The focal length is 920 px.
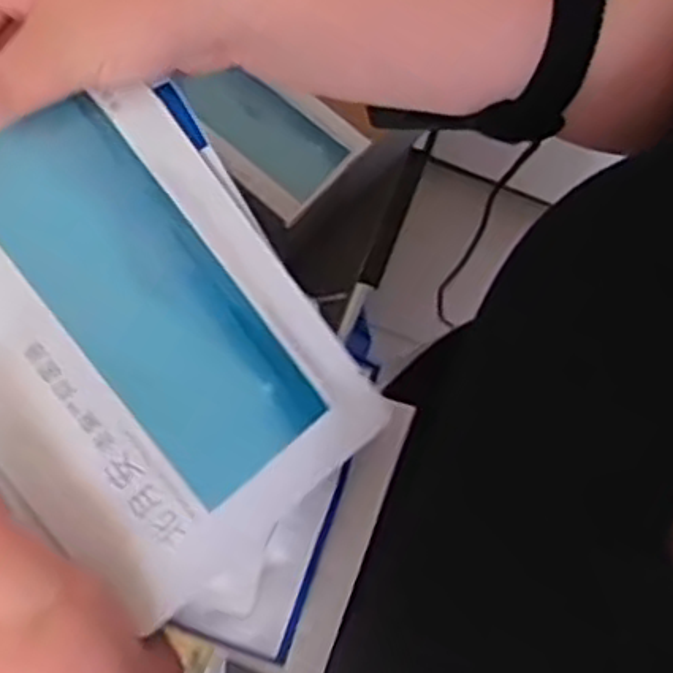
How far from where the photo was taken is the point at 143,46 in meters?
0.30

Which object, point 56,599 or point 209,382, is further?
point 209,382

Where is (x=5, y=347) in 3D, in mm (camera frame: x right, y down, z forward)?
(-105, 3, 293)

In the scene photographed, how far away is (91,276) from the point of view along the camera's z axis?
305 mm

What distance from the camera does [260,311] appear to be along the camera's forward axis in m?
0.32

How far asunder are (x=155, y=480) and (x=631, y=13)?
231 mm

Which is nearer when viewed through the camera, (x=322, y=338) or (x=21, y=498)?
(x=21, y=498)

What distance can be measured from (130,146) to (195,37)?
0.142 ft

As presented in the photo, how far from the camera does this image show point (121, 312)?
0.31 metres

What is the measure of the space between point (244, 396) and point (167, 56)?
0.12 m

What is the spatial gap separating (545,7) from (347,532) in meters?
0.20

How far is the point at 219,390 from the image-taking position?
1.040ft

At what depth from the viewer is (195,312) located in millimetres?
315

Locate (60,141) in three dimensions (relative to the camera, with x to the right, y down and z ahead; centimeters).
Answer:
(-9.2, -6.5, 30.2)

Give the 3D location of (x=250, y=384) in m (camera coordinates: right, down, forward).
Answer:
(-0.030, 0.016, 0.321)

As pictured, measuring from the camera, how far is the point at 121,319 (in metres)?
0.31

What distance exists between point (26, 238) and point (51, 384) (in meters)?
0.05

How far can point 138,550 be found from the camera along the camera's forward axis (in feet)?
1.00

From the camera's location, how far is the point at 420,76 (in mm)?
337

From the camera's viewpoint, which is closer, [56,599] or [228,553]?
[56,599]

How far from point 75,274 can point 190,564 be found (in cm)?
10.3
